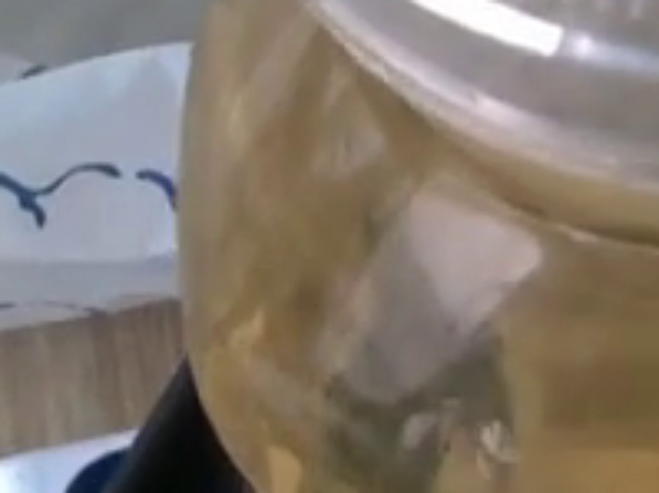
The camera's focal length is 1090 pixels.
1. What distance is point (94, 246) from the camera at? Answer in a sentence.
The distance from the camera to point (94, 246) comes out to 17.1 centimetres.
2. Is point (101, 34) nearer to the camera than point (31, 282), or the other way round? Answer in a sentence.
From the camera's viewpoint, the closer of point (31, 282) and point (101, 34) is point (31, 282).
3. Could you estimate how far point (91, 249) is from the camera? Tell me briefly.
The camera is separated from point (91, 249) by 17.1 centimetres.
4. Distance between point (11, 140) and point (31, 282) please
Answer in a sentence.
Point (31, 282) lies at a distance from point (11, 140) of about 2.8 centimetres.
